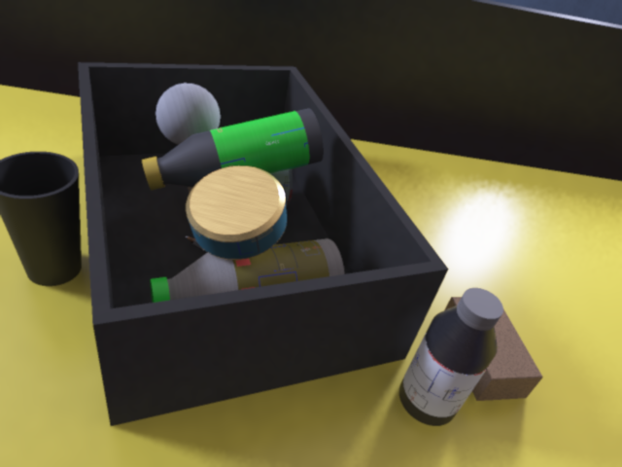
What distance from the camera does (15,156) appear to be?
426 mm

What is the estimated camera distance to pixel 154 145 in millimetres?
645

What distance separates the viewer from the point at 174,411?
0.392 meters

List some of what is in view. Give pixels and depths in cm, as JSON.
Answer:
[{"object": "bottle", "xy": [451, 358], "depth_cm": 36.8}, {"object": "ball", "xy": [187, 112], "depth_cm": 50.5}]

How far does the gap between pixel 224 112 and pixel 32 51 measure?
409 millimetres

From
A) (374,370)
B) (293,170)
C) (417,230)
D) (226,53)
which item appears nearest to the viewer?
(417,230)

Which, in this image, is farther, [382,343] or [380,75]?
[380,75]

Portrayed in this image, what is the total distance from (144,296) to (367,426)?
236 mm

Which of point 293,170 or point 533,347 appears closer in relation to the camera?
point 533,347

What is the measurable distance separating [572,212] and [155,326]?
63.5 centimetres

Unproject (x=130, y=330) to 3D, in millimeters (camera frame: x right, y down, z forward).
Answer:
(-114, 61, 314)

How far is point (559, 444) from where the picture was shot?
429mm

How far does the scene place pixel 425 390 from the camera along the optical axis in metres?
0.401

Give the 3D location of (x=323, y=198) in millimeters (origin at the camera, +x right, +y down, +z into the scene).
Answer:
(14, -41, 586)

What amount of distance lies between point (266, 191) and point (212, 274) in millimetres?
85

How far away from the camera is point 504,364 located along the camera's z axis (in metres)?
0.440

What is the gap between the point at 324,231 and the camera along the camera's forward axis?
59.1 cm

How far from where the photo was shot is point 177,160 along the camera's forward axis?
18.38 inches
